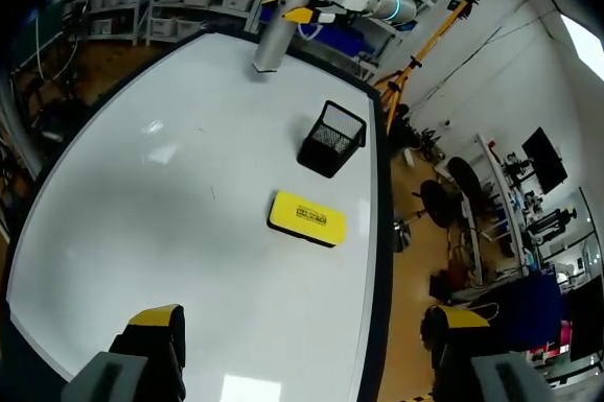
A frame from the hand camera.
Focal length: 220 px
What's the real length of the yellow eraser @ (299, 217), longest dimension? 11.0 centimeters
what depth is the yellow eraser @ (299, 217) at 29.7 centimeters
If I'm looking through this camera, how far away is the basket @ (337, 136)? 30.3 centimeters
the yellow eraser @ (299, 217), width 5.2 centimeters
